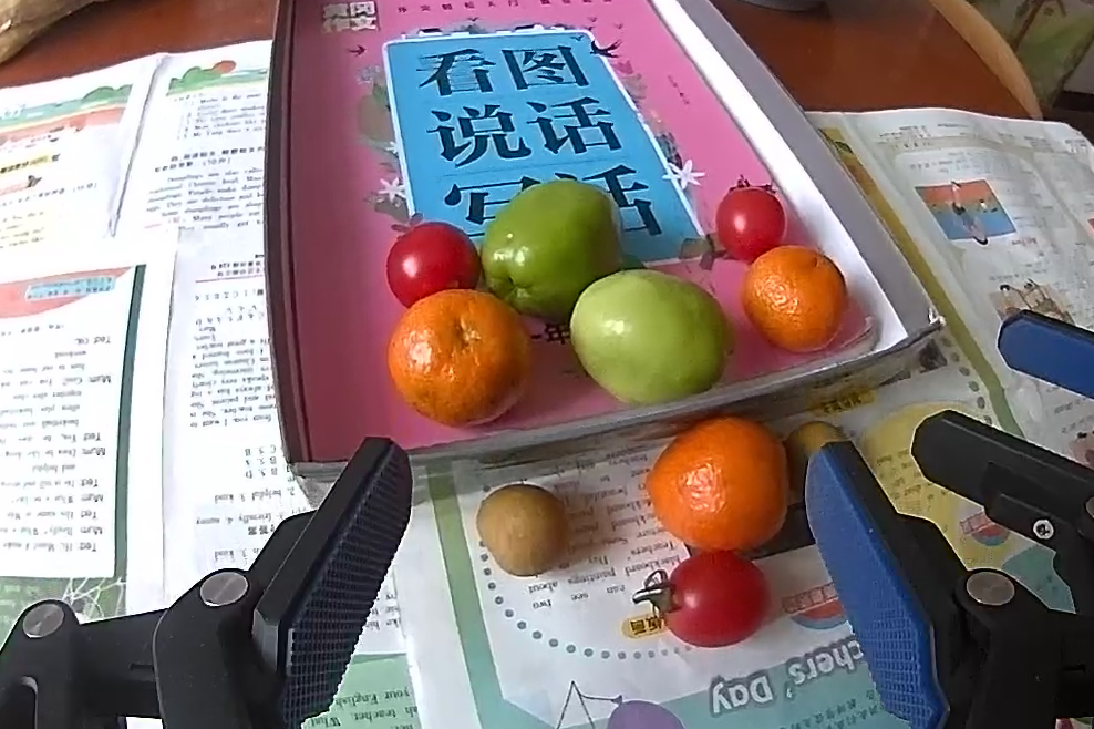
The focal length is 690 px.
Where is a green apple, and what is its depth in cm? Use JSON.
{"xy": [650, 335], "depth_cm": 20.1}
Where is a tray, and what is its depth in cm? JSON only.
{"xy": [441, 74], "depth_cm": 31.8}
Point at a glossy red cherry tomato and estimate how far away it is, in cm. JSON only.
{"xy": [712, 599], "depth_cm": 17.3}
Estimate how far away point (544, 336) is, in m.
0.235
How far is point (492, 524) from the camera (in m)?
0.180
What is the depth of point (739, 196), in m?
0.268
